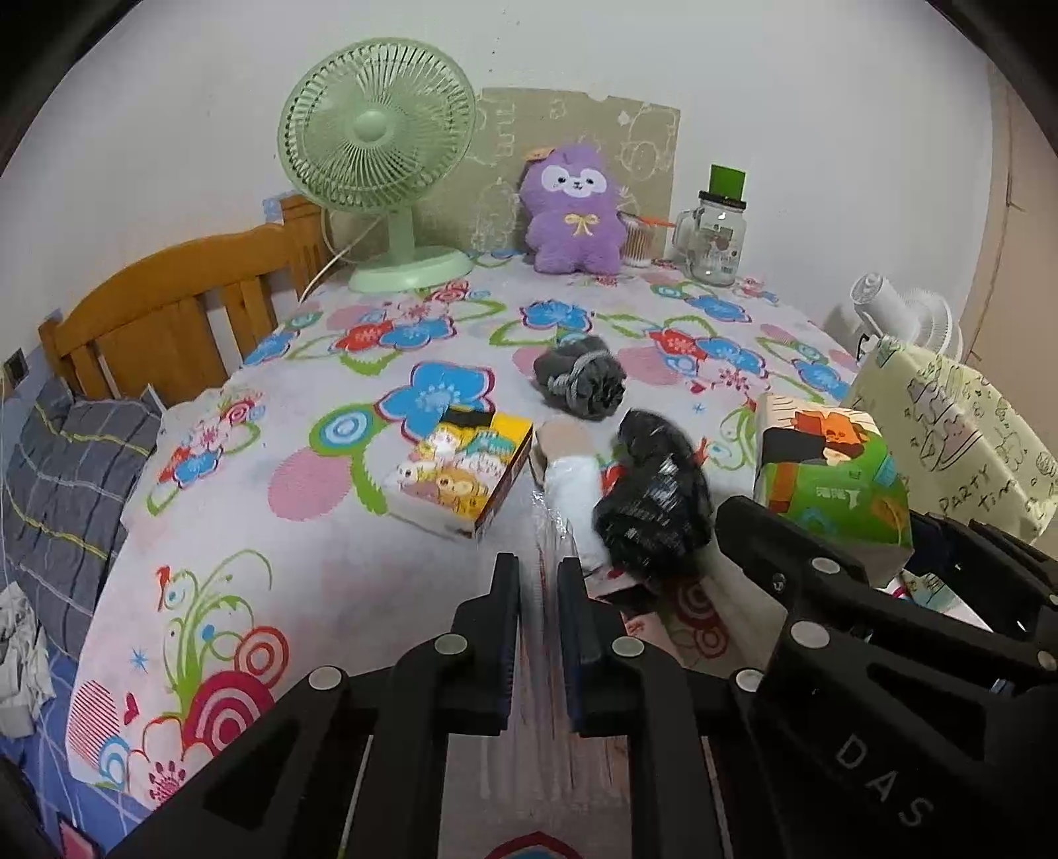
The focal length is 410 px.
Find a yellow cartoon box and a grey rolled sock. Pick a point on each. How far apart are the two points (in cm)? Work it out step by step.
Yellow cartoon box: pixel (463, 470), depth ≈ 19.0 cm
Grey rolled sock: pixel (582, 377), depth ≈ 24.2 cm
Gap across the image ≈ 8.3 cm
Depth gap = 24.2 - 19.0 = 5.2 cm
Distance = √(gap across the image² + depth gap²) = √(8.3² + 5.2²) = 9.8 cm
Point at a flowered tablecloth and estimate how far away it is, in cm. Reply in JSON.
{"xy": [278, 582], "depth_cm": 16.5}
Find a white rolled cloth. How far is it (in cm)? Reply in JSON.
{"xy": [572, 489], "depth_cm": 18.4}
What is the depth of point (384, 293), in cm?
44.9
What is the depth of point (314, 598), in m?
0.16
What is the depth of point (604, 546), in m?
0.17
